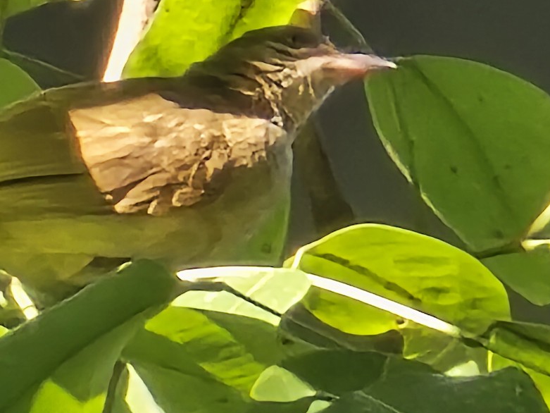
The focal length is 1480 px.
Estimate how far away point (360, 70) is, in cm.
33.8
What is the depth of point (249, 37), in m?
0.339
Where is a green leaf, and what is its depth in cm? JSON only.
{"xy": [481, 158], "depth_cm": 33.2}
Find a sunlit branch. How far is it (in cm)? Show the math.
Pixel: (333, 288)
Edges: (181, 270), (460, 331)
Span in the image = sqrt((460 - 181)^2 + (331 - 270)^2) = 286 px
Real span: about 5.4 cm
Depth = focal length * real span / span in the image = 1480 * 5.4 / 286 = 27.9 cm
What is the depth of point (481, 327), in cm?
28.3
